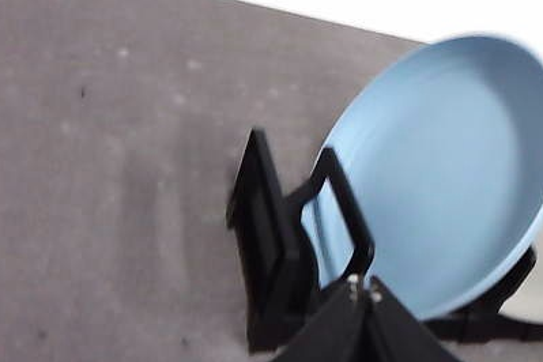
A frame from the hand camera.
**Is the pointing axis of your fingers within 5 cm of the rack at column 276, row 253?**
no

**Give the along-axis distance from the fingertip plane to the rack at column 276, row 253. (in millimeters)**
188 mm

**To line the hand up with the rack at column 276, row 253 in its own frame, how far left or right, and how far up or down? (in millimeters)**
left: 48 mm, then down: 90 mm

